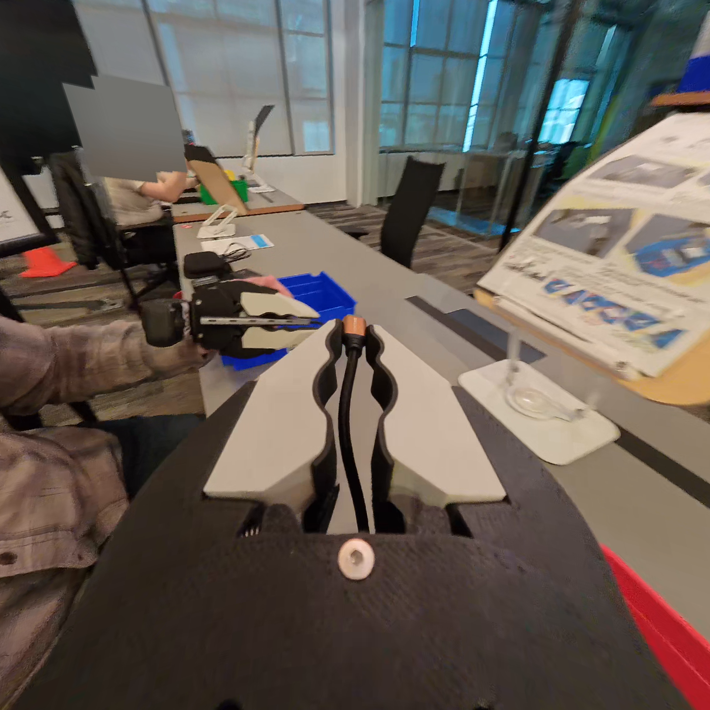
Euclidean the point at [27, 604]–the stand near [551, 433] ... 2.1 ft
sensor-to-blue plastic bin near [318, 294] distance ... 2.7 ft
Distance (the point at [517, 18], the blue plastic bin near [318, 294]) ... 22.9 ft
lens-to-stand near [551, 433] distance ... 1.6 ft
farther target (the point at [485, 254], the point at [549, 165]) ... the point at [549, 165]
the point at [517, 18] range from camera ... 15.4 ft
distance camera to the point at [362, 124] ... 15.0 ft
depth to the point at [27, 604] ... 0.8 ft
